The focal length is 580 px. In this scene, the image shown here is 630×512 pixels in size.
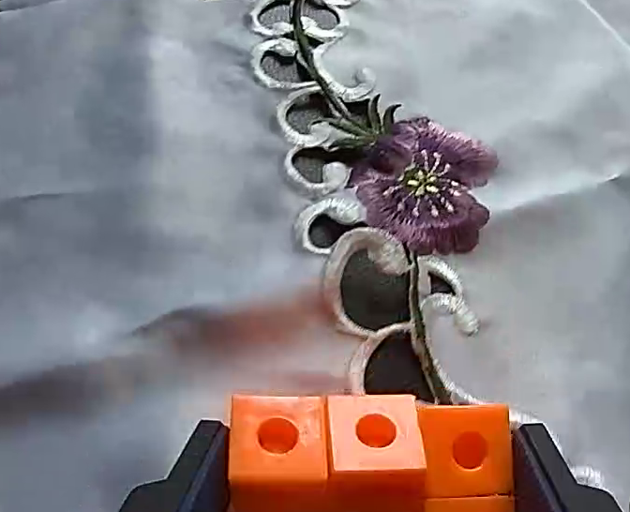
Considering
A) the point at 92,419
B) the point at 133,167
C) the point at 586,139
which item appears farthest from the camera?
the point at 586,139

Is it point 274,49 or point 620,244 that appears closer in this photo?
point 620,244

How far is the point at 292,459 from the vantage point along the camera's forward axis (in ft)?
0.347

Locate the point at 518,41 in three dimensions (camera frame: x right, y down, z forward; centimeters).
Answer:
(9.2, -10.0, 24.0)

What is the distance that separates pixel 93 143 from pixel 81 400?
0.281ft

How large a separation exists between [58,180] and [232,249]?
62 millimetres

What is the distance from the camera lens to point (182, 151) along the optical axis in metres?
0.179

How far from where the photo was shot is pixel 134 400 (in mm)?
134

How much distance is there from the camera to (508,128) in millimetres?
207

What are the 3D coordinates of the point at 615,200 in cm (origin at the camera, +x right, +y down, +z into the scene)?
(11.2, -2.2, 19.5)

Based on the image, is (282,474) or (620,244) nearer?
(282,474)

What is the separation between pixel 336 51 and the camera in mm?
217

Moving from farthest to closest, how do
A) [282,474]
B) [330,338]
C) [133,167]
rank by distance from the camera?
1. [133,167]
2. [330,338]
3. [282,474]

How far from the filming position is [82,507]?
11.7 centimetres

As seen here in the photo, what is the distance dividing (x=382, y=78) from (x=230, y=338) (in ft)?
0.393

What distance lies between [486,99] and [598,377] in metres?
0.117

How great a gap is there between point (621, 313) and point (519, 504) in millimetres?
96

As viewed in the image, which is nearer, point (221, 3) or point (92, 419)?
point (92, 419)

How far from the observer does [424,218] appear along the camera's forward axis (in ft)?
0.578

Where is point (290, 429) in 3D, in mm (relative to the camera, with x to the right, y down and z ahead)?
(-5, 35, 114)

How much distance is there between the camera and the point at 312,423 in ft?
0.368

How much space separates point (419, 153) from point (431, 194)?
0.060 ft

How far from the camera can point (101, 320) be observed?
14.4cm
